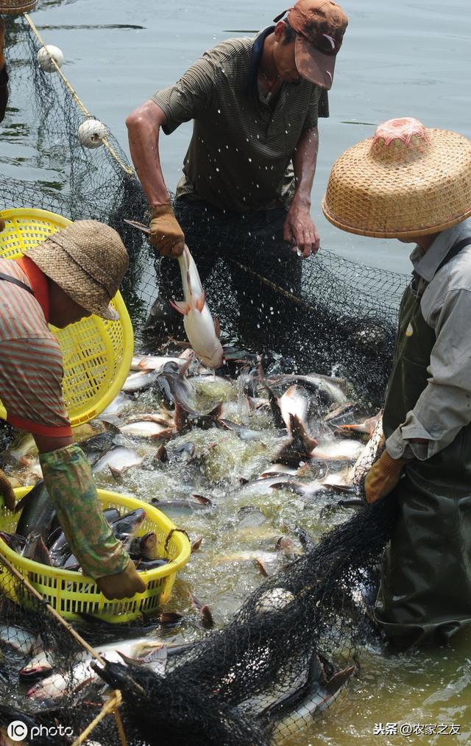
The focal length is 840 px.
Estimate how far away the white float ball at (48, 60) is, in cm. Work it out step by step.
Edge pixels: (50, 44), (50, 72)
True span ≈ 28.4 cm
Span in pixels = 72 − 44 = 28 px
Distance = focal length × true span ÷ span in pixels = 840 × 28.4 ÷ 28 = 852.0 cm
